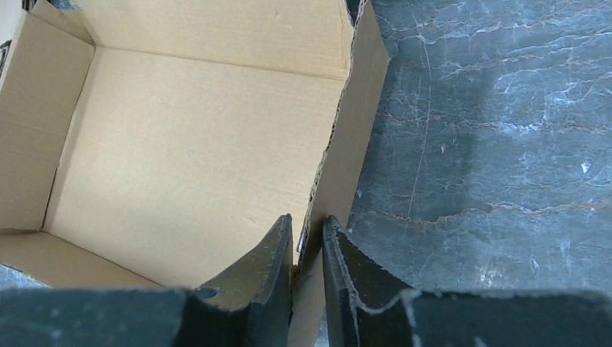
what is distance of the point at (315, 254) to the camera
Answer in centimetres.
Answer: ~14.8cm.
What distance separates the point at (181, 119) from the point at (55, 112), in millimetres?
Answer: ~125mm.
